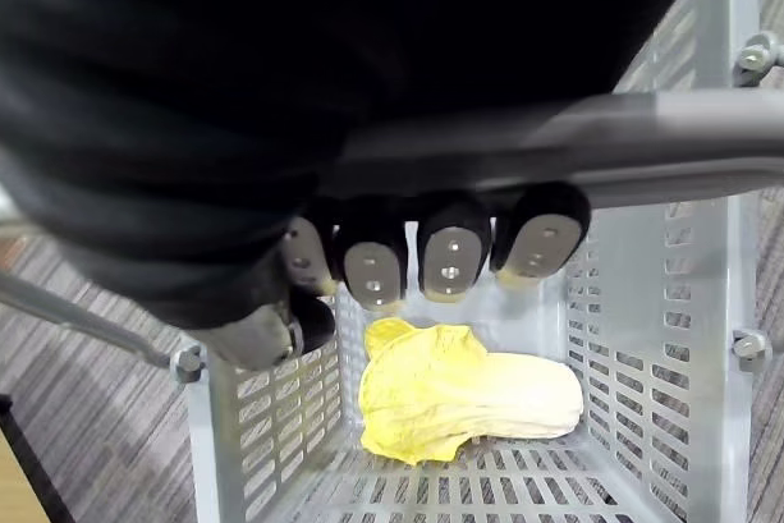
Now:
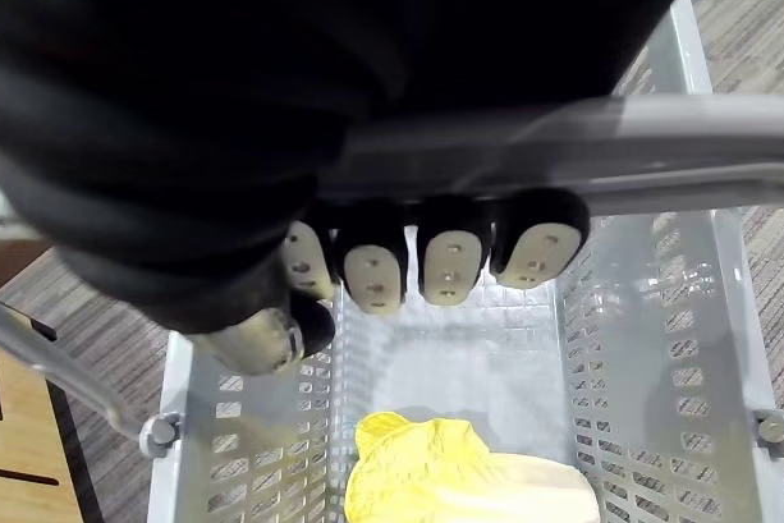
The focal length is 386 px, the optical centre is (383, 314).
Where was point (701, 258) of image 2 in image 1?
hidden
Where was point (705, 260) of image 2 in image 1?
hidden
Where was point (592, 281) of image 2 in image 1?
hidden
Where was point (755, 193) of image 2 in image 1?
on the gripper
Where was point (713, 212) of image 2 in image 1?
hidden
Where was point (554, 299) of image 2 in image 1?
hidden
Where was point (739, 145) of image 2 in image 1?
on the gripper
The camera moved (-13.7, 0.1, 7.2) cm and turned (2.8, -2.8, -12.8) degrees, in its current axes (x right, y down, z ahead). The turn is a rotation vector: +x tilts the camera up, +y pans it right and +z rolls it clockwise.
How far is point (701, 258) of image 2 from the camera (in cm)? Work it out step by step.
In image 1: hidden, so can't triangulate
Depth by eye ≈ 16.2 cm
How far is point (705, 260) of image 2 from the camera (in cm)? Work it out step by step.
In image 1: hidden, so can't triangulate
Depth by eye ≈ 16.0 cm
